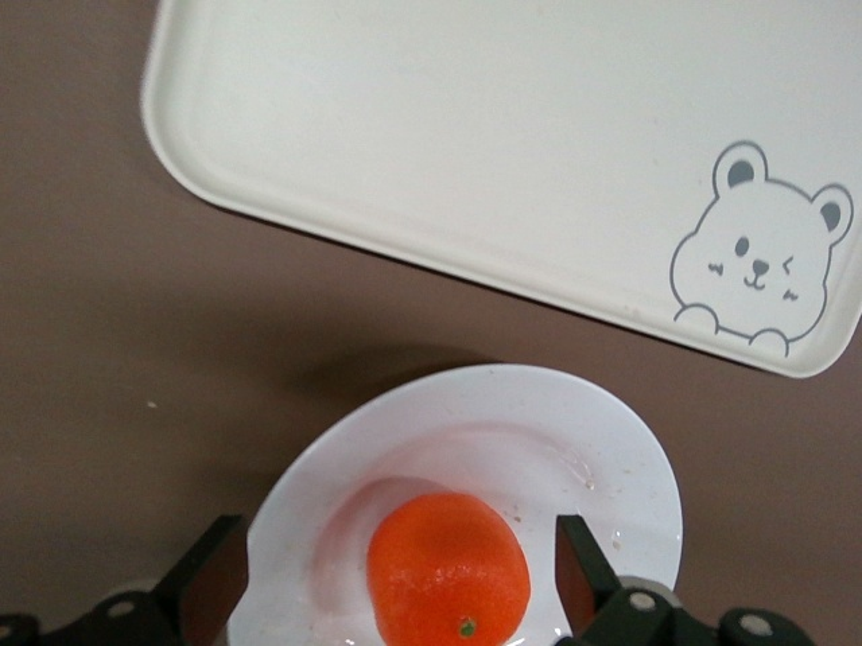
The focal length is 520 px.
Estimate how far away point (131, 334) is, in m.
0.21
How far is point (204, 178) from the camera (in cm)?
20.6
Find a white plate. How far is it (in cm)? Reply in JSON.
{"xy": [528, 438], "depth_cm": 25.8}
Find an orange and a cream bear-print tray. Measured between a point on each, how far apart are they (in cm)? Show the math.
Orange: pixel (447, 564), depth ≈ 21.7 cm
Cream bear-print tray: pixel (644, 168), depth ≈ 25.6 cm
Difference across the image ≈ 20.3 cm
Depth difference = 25.6 - 21.7 = 3.9 cm
Straight-line distance = √(difference across the image² + depth difference²) = √(20.3² + 3.9²) = 20.7 cm
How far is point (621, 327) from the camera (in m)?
0.28
